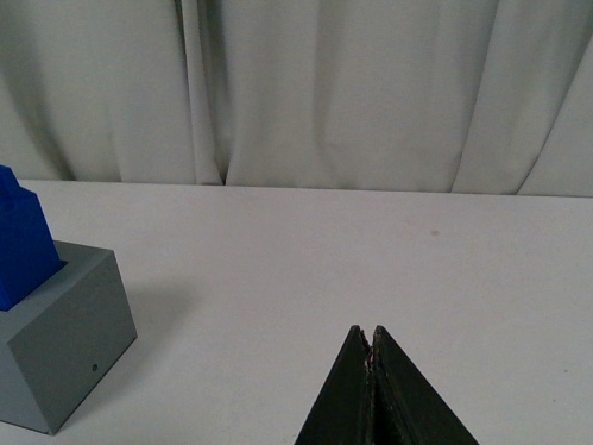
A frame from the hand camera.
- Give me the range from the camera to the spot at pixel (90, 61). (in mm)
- Around 516 millimeters.
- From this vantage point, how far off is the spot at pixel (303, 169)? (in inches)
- 22.2 inches from the camera.
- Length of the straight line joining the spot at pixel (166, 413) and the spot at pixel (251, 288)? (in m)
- They're about 0.136 meters apart.
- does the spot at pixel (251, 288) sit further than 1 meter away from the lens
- no
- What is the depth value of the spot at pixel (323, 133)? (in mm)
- Its depth is about 530 millimeters.
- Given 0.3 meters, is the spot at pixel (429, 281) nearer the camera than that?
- no
